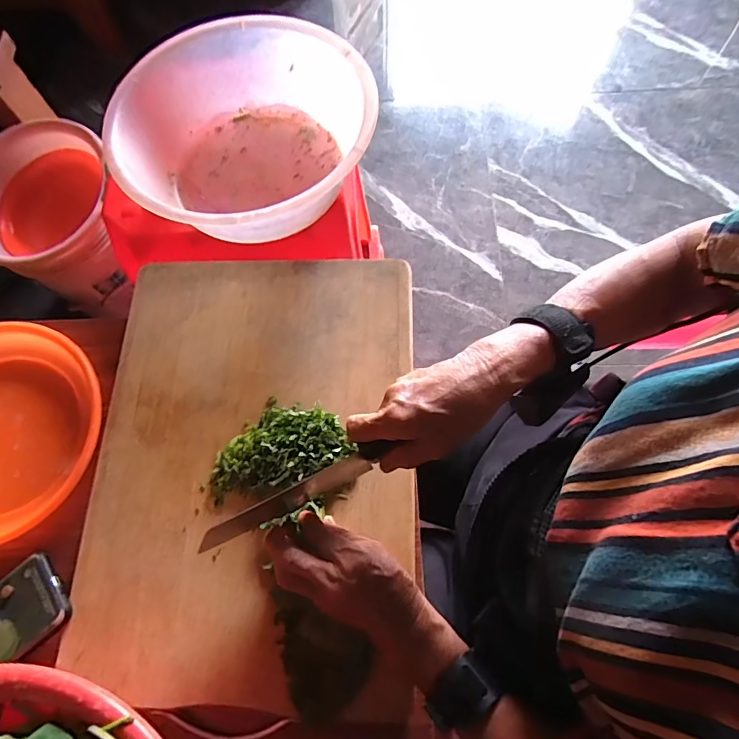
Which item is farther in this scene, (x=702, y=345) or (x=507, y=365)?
(x=507, y=365)

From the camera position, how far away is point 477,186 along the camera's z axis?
1.258m

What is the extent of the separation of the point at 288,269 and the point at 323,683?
40.8cm

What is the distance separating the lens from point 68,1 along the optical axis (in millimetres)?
1357

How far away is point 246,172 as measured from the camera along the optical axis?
561mm

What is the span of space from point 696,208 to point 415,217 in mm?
709

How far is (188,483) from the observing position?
0.437m

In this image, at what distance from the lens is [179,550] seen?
41.7cm

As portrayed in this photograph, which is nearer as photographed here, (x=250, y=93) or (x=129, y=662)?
(x=129, y=662)

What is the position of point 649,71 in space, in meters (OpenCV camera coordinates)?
(0.882, -0.938, 1.495)

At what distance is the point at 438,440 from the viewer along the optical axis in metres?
0.339

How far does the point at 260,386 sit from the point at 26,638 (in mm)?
301

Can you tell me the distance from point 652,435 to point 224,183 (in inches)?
20.46

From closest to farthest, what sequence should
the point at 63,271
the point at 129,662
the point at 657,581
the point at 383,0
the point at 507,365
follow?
1. the point at 657,581
2. the point at 507,365
3. the point at 129,662
4. the point at 63,271
5. the point at 383,0

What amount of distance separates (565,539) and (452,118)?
1.429 meters

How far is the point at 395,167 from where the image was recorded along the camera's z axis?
50.58 inches

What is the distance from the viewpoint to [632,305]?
353 mm

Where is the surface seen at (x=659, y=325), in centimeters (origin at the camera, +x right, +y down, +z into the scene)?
(23.8, -3.6, 38.1)

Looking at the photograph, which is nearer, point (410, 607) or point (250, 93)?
point (410, 607)

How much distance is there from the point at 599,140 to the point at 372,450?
1.373 m

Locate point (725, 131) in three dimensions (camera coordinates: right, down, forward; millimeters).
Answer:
(974, -651, 1294)

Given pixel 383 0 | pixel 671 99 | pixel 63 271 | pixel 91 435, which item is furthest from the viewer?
pixel 383 0

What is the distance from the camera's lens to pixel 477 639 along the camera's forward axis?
1.165 ft
